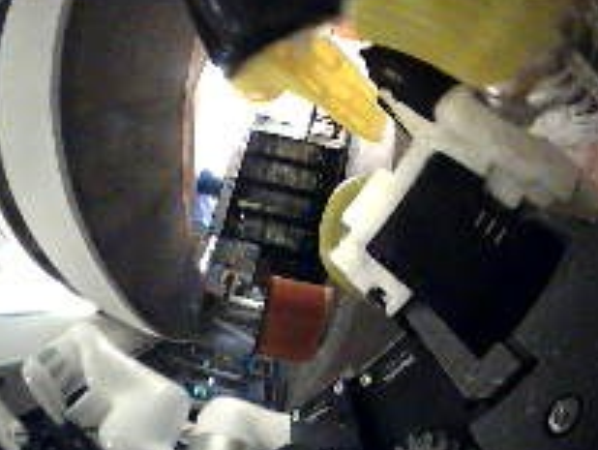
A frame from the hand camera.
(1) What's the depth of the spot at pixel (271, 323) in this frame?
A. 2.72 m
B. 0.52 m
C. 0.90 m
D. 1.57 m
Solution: A
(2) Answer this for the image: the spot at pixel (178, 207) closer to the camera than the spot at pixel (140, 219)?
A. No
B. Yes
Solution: A
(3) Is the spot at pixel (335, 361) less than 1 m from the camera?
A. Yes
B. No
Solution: B
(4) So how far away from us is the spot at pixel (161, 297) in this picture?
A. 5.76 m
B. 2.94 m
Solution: B
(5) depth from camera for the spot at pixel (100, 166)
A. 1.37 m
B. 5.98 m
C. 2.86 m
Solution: A
